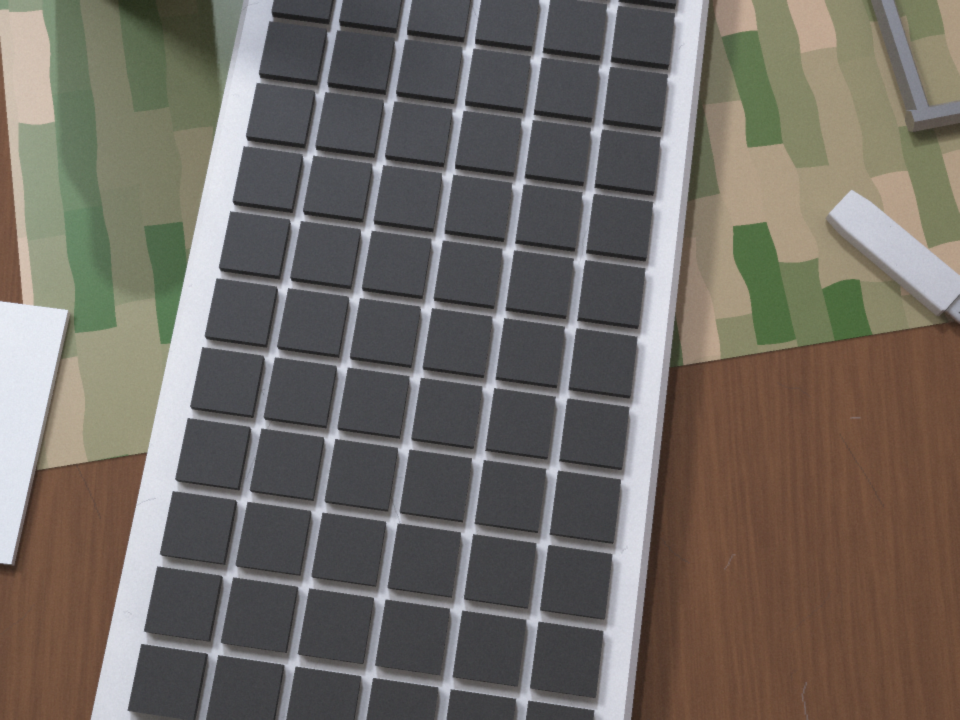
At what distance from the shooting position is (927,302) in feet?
1.25

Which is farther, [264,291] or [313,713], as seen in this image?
[264,291]

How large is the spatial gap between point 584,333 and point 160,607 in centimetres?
12.7

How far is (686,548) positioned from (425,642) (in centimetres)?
7.4

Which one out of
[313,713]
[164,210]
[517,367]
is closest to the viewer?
[313,713]

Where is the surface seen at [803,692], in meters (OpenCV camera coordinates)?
(0.082, 0.085, 0.355)

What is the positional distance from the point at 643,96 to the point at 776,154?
0.144ft

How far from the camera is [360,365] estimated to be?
1.190 feet

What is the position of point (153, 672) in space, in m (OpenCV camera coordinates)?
(-0.079, 0.075, 0.338)

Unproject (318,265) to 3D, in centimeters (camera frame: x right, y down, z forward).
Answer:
(-4.2, -2.5, 36.7)

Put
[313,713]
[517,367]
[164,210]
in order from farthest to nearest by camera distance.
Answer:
[164,210]
[517,367]
[313,713]

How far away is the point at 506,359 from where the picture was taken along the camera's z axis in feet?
1.18

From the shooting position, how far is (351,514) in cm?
35.2

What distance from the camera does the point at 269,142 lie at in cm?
37.9

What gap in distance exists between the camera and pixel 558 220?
0.37 metres

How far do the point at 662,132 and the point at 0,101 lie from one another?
18.7 centimetres

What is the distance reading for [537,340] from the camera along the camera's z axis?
36.2cm

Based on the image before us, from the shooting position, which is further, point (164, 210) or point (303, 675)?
point (164, 210)

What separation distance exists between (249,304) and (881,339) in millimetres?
171

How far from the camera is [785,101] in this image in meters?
0.40

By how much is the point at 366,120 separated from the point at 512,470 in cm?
10.4

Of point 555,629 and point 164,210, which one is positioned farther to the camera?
point 164,210

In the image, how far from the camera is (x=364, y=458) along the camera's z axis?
0.35 meters
